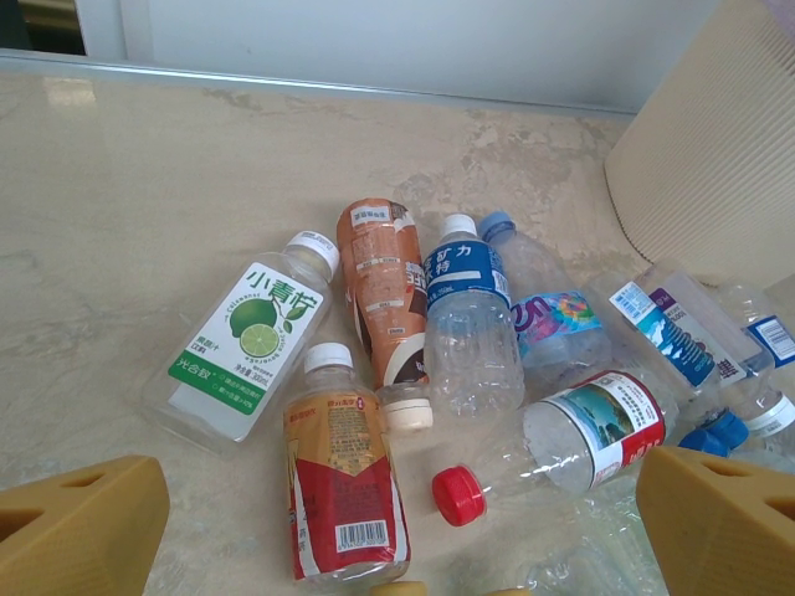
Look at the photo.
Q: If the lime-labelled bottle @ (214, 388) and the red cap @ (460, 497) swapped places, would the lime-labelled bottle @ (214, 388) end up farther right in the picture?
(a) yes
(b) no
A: a
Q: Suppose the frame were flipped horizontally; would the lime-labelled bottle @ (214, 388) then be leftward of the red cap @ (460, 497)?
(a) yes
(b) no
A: b
